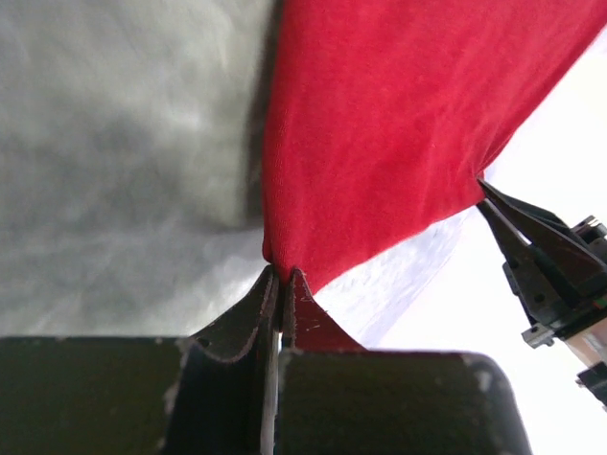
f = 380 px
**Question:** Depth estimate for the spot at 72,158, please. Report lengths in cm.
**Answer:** 8.5 centimetres.

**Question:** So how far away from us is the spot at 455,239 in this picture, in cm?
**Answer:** Somewhere near 56.5 centimetres.

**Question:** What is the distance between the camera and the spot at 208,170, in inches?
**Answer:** The camera is 4.6 inches from the spot at 208,170.

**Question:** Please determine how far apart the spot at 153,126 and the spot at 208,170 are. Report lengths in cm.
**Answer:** About 2.6 centimetres, straight-line.

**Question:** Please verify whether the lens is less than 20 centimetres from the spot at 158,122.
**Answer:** Yes

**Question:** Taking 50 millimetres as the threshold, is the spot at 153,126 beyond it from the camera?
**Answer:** Yes

